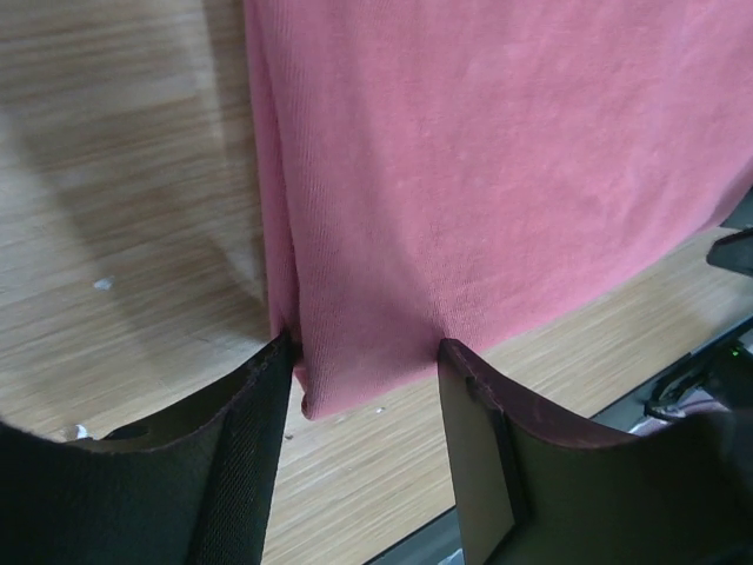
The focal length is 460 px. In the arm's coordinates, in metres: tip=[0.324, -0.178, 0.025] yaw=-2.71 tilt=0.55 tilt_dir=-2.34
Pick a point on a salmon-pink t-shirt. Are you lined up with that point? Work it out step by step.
Salmon-pink t-shirt: at (354, 366)
Going straight down, the gripper lands at: (367, 341)
Offset right in the image: about -0.007 m
Offset up in the image: about -0.005 m
Image right, in the arm's axes = (cos(yaw), sin(yaw)) = (cos(-2.71), sin(-2.71)) = (-0.908, -0.418)
Image up, in the arm's axes = (-sin(yaw), cos(yaw)) = (0.418, -0.908)
Move = offset right * image right + offset up * image up = -0.007 * (-0.908, -0.418) + (-0.005) * (0.418, -0.908) = (0.004, 0.007) m
Goal = tip + move = (0.324, -0.178) + (0.004, 0.007) = (0.328, -0.171) m
Distance to move = sqrt(0.004^2 + 0.007^2) = 0.008 m
Lined up (within 0.02 m)? 0.008 < 0.02, so yes
